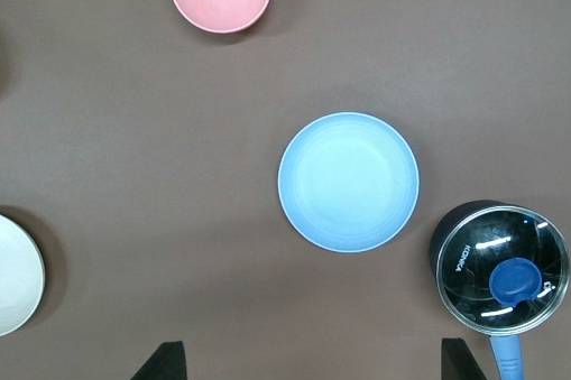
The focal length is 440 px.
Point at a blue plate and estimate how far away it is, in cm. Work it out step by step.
Pixel: (348, 176)
Opposite edges: (278, 182), (418, 182)
Size in pixels = 418 - 278 = 140 px
True size: about 20.0 cm
Distance = focal length * true size / size in pixels = 440 * 20.0 / 140 = 62.9 cm
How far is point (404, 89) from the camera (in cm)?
62.3
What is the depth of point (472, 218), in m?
0.544
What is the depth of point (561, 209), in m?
0.630
